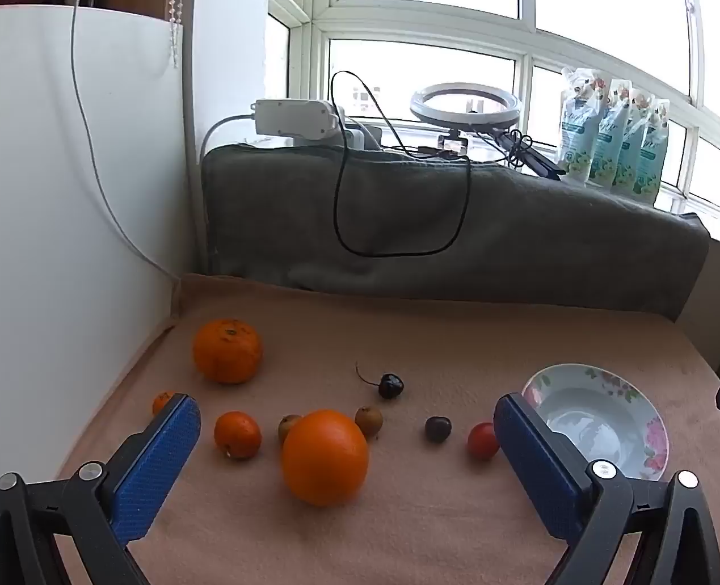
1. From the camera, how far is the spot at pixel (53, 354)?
20.7 centimetres
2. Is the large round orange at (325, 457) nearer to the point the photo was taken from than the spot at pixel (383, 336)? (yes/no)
Yes
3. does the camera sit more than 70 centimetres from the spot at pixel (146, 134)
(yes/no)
No
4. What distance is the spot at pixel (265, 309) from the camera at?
44.5 centimetres
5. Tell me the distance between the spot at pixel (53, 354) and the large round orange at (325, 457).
24.3 centimetres
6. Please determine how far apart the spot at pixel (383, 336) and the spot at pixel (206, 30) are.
48.5 centimetres
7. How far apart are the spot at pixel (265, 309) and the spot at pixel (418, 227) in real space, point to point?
22.1 centimetres
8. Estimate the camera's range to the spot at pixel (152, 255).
36.1 centimetres
